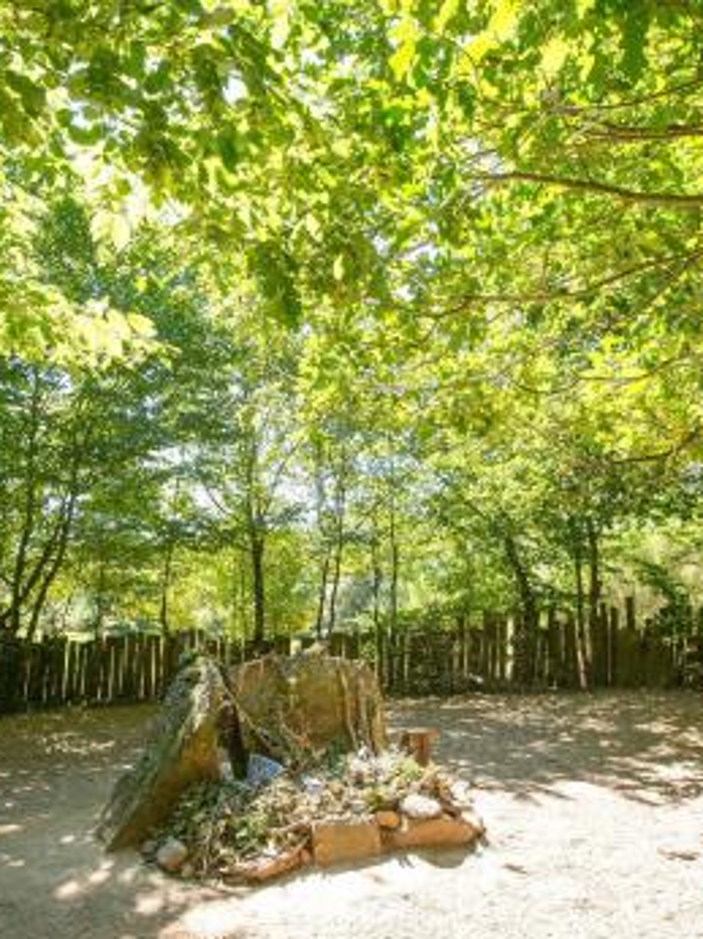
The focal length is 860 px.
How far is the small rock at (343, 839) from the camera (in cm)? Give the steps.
Edges: (311, 846), (382, 838)
Actual span ≈ 39.4 cm
Span in the image = sqrt((382 - 311)^2 + (846 - 838)^2) = 71 px
Distance = focal length * actual span / span in the image = 860 * 39.4 / 71 = 477.2 cm
